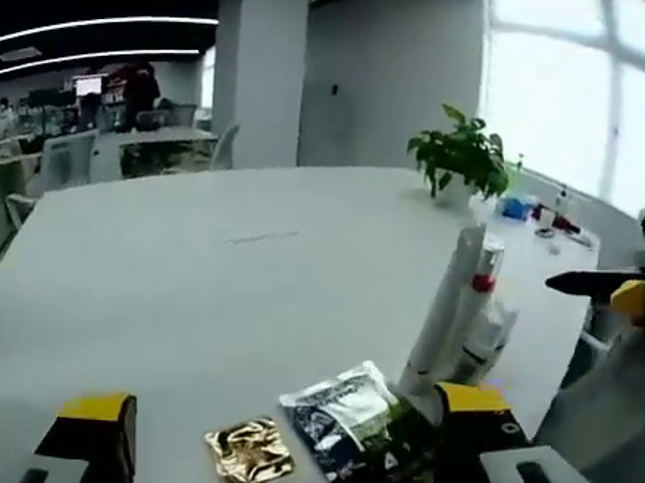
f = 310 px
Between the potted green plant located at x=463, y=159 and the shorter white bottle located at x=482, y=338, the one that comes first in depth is the shorter white bottle.
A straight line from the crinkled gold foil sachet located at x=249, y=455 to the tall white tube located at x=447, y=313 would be 21.2 cm long.
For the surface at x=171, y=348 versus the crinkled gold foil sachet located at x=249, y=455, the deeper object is the surface at x=171, y=348.
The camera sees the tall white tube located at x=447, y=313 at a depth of 26.0 cm.
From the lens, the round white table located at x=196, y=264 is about 48.4 cm away.
